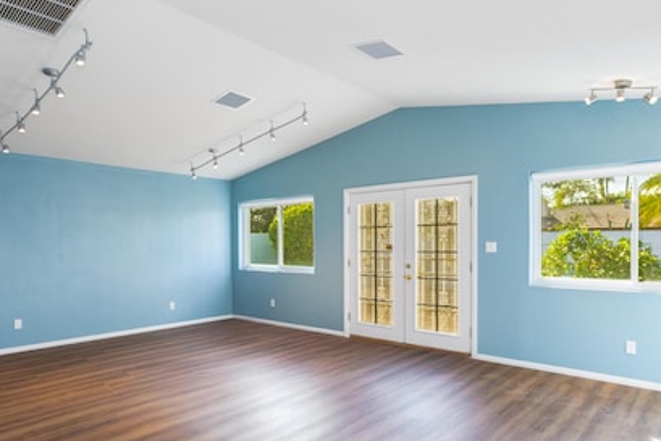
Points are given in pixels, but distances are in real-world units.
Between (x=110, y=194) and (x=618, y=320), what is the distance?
656cm

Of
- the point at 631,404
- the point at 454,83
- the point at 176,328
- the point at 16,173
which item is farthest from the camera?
the point at 176,328

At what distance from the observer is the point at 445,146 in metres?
5.79

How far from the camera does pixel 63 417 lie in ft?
12.0

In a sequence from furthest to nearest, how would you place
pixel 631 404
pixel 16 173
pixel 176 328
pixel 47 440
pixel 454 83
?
pixel 176 328 > pixel 16 173 > pixel 454 83 > pixel 631 404 > pixel 47 440

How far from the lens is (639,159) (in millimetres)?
4398

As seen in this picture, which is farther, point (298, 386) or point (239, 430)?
point (298, 386)

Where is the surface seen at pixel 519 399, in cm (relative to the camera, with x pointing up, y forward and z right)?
(-156, 396, 164)

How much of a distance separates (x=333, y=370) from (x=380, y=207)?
8.01ft

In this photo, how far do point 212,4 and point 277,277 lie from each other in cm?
499

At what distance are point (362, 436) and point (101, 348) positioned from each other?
4302 mm

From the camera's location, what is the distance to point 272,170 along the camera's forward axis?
7.83m

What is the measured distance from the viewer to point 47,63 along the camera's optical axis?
403 cm

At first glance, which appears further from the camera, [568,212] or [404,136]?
[404,136]

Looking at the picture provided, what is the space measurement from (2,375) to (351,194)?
4.61 metres

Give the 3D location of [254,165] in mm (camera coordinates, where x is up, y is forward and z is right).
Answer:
(878, 7841, -1234)

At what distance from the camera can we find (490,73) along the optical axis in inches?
164

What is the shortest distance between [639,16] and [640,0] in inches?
8.6

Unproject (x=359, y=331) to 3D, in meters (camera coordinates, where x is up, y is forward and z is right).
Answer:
(-1.60, 6.62, 0.42)

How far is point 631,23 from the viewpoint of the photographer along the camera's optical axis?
286 centimetres

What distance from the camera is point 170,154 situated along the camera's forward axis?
6.75 m

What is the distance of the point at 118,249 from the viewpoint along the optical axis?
695 cm

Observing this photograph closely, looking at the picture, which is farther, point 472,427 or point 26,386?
point 26,386
